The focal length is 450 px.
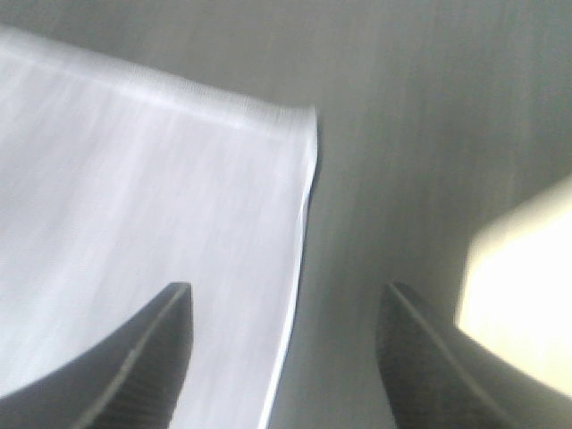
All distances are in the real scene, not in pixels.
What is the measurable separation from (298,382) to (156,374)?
0.260m

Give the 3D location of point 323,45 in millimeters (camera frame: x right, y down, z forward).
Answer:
(31, -128, 375)

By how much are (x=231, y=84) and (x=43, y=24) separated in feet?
0.540

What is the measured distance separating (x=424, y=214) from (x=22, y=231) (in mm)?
309

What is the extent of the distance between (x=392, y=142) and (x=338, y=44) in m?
0.095

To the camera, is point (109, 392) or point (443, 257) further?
point (443, 257)

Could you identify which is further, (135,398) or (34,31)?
(34,31)

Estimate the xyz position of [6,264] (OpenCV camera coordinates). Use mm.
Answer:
(-204, 49, 331)

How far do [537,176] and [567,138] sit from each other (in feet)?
0.141

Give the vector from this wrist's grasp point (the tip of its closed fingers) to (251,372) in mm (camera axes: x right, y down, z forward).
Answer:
(-25, 93, 201)

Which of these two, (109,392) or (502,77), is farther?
(502,77)

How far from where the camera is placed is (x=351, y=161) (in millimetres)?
361

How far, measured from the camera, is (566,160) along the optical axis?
36.7 centimetres

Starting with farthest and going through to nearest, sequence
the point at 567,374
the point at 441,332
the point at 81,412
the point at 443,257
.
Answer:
the point at 443,257, the point at 567,374, the point at 441,332, the point at 81,412

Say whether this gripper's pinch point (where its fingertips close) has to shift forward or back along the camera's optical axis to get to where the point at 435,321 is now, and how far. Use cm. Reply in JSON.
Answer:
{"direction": "back", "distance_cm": 2.5}

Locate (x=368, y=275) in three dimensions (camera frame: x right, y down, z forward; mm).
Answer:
(65, 60, 349)

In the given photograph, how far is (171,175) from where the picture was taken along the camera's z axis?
1.136ft

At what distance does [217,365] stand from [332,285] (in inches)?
4.01

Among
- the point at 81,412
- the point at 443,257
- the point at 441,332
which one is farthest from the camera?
the point at 443,257

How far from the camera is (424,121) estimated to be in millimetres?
368

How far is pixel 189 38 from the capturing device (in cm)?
37.0

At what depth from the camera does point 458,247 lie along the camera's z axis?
35.3cm

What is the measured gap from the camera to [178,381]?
10.5 centimetres

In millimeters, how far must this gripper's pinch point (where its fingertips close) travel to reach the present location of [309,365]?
231

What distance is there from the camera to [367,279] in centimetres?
34.9

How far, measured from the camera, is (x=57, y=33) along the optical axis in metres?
0.370

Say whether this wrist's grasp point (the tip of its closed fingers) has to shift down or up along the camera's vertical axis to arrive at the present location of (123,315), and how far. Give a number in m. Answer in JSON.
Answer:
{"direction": "down", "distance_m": 0.052}
